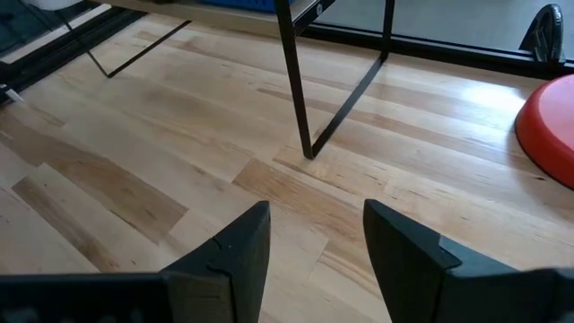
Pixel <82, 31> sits 58.1 centimetres from the camera.
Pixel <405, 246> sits 7.4 centimetres from the camera.
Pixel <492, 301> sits 4.7 centimetres from the camera.
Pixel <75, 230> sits 29.6 centimetres from the camera.
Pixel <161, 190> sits 31.1 centimetres from the camera.
